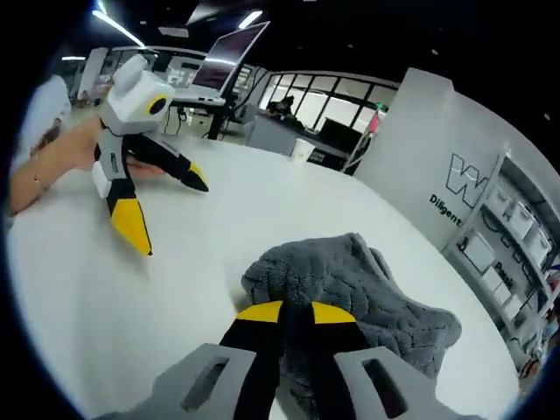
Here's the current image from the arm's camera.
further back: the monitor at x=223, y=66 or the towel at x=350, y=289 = monitor
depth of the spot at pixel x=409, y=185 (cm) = 205.2
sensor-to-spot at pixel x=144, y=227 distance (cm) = 12.0
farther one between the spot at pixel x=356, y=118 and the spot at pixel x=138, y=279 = spot at pixel x=356, y=118
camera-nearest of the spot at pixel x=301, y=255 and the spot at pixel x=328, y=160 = spot at pixel x=301, y=255
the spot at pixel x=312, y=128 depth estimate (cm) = 411.7
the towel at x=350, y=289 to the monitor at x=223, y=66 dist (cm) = 54.1
